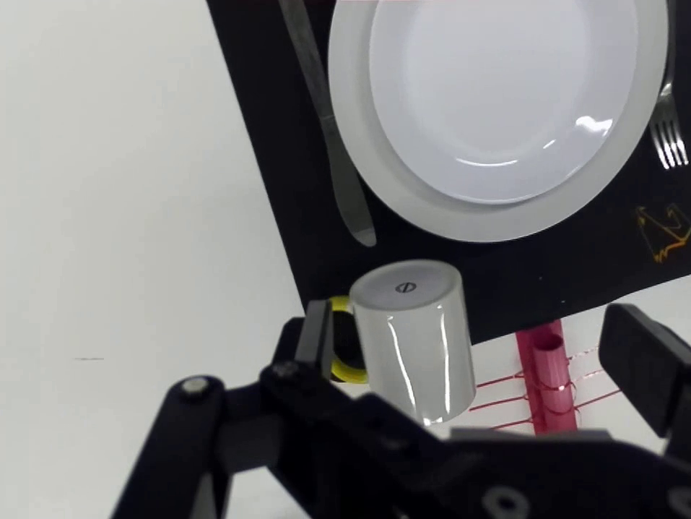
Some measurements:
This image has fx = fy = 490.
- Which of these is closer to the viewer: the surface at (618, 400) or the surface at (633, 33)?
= surface at (633, 33)
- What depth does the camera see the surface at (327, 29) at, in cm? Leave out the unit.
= 32.3
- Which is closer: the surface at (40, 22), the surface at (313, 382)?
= surface at (313, 382)
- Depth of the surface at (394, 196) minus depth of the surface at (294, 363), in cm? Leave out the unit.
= 22.7
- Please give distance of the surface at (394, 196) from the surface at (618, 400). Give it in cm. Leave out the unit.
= 33.8
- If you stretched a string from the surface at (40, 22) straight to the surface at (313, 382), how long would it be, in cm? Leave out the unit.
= 30.8
